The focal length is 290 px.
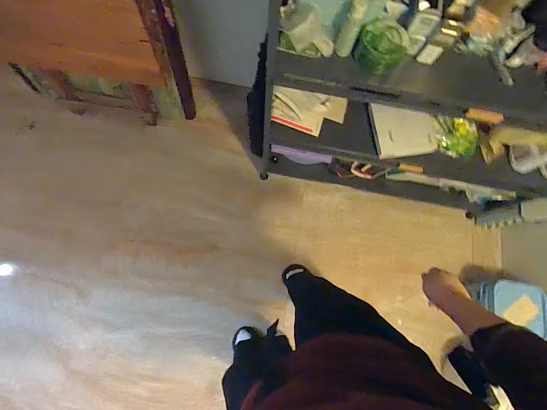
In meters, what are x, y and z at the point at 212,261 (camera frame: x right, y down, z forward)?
(-0.280, 0.259, 1.328)

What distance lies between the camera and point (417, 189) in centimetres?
134.4

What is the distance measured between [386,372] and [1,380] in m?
1.600

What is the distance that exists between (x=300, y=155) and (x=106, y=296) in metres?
1.030

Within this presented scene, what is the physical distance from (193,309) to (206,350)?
17.5 centimetres

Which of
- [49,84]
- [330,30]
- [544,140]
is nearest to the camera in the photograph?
[330,30]

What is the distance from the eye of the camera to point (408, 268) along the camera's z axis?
1392 millimetres

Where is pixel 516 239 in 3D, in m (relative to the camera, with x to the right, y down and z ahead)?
(1.082, 0.153, 1.298)

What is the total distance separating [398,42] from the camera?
61.0 centimetres

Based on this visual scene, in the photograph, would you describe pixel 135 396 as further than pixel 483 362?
Yes

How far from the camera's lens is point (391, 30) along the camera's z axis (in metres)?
0.610

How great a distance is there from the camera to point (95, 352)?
1.226 m

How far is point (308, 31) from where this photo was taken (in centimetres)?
60.6

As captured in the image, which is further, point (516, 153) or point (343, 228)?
point (343, 228)

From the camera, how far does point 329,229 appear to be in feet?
4.754

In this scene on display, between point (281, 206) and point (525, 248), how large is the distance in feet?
3.519

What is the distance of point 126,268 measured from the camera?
129.6cm

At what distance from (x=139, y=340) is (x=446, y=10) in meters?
1.496

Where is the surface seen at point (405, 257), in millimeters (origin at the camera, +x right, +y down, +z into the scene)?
(635, 254, 1401)

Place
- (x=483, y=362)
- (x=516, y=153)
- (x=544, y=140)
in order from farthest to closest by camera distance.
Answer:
(x=516, y=153) → (x=544, y=140) → (x=483, y=362)

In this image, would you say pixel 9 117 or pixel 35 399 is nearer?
pixel 35 399

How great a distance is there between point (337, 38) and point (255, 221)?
878mm

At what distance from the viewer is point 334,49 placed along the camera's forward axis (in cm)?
65.4
